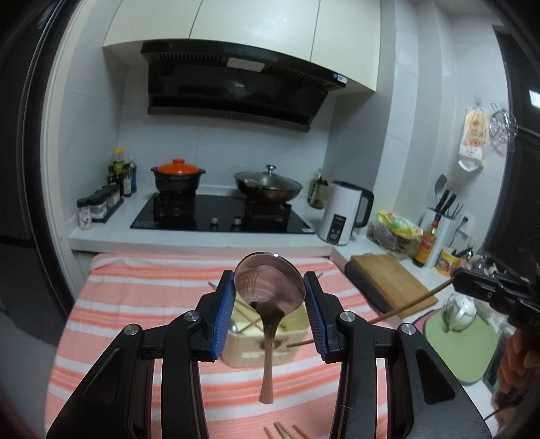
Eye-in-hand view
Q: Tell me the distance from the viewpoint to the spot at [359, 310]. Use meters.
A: 0.545
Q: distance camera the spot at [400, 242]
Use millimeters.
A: 805
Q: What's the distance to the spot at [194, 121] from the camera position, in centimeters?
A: 98.0
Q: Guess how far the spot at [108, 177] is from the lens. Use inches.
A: 31.1
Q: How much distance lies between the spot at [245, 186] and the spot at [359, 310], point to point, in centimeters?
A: 64.2
